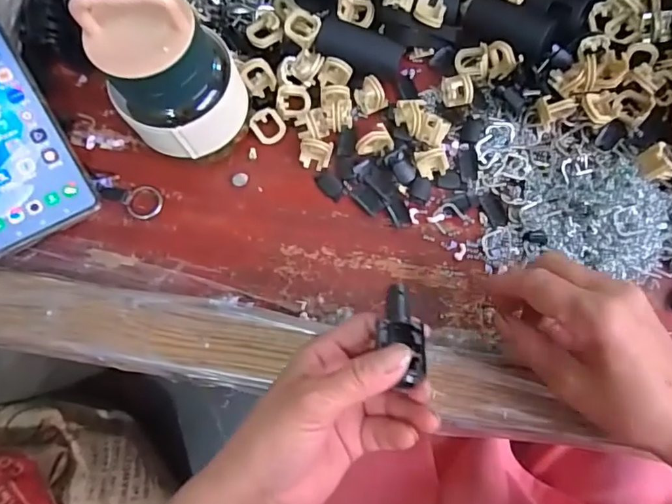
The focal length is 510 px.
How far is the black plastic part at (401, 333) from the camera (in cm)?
27.1
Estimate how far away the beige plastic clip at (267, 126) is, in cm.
36.8
